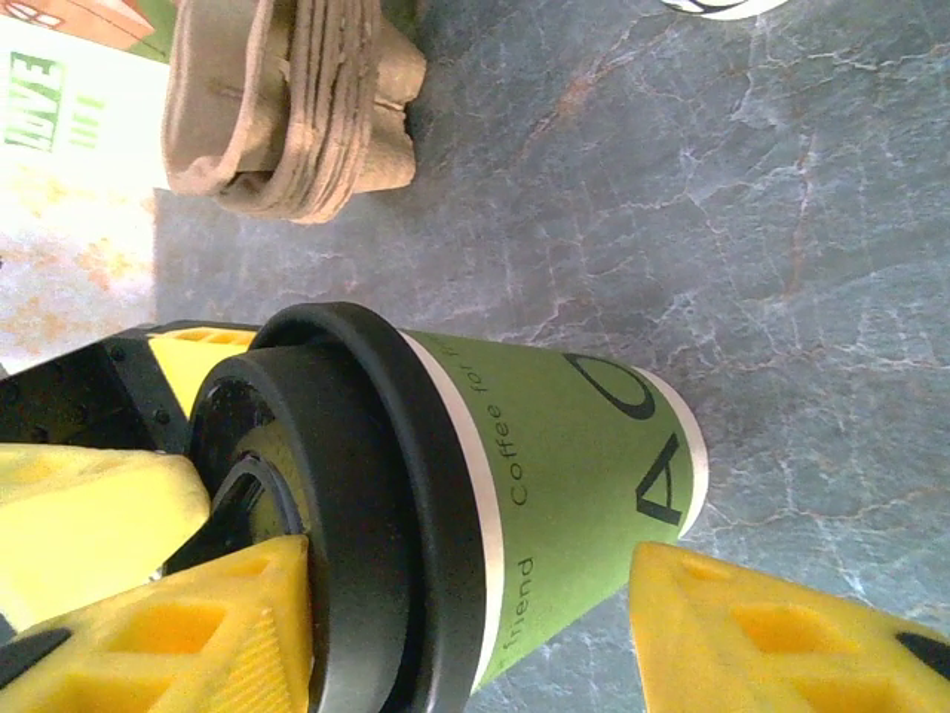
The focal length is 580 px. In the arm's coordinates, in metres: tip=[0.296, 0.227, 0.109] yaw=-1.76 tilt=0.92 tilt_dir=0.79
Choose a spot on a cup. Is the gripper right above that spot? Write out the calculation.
Cup: pixel (579, 476)
Going straight down, the gripper lands at: (483, 570)
Gap right in the image: about -0.002 m
Gap up in the image: about 0.011 m
Image right, in the arm's axes = (cos(yaw), sin(yaw)) = (cos(-1.76), sin(-1.76)) = (-0.188, -0.982)
Image up, in the arm's axes = (-sin(yaw), cos(yaw)) = (0.982, -0.188)
Move = gap right * image right + gap up * image up = -0.002 * (-0.188, -0.982) + 0.011 * (0.982, -0.188) = (0.011, 0.000) m
New position = tip + move = (0.296, 0.227) + (0.011, 0.000) = (0.307, 0.227) m
Distance to move = sqrt(0.011^2 + 0.000^2) = 0.011 m
Lined up (within 0.02 m)? 0.011 < 0.02, so yes
